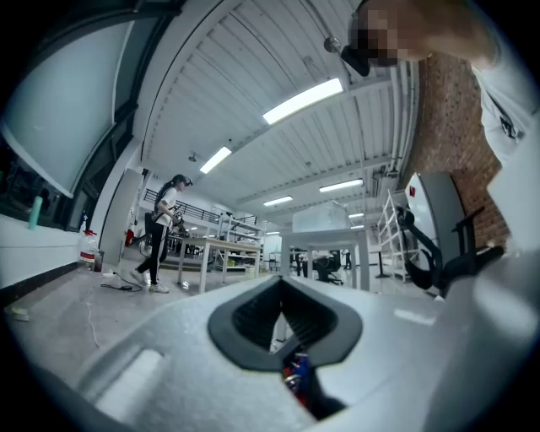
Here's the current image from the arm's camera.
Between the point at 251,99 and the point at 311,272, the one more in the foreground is the point at 311,272.
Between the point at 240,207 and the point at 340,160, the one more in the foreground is the point at 340,160.
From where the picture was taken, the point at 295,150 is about 2.55 m away.
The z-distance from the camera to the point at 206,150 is 2.51 m.
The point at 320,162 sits 2.83 m from the camera.
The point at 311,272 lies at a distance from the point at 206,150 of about 3.11 m.
